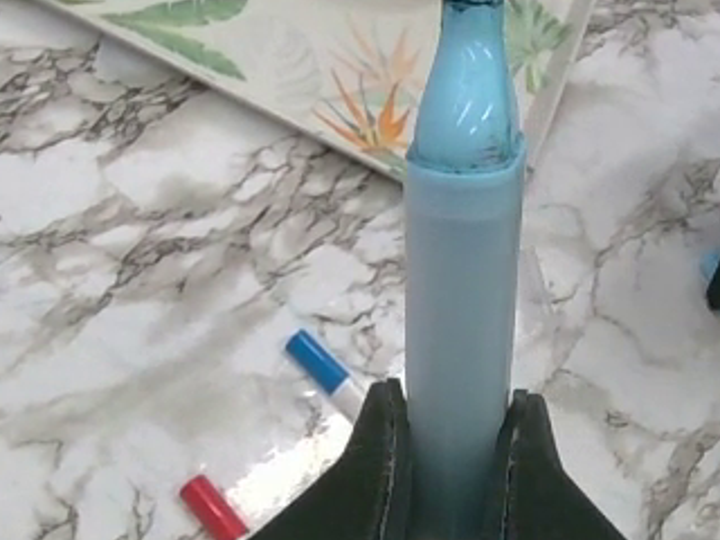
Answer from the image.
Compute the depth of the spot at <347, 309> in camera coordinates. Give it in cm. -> Looks like 42.0 centimeters.
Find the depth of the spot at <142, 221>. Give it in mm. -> It's 416 millimeters away.
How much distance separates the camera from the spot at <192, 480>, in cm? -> 36.3 centimeters, roughly.
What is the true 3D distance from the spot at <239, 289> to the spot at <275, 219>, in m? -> About 0.042 meters, straight-line.
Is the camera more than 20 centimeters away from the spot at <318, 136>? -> Yes.
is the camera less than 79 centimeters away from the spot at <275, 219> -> Yes.
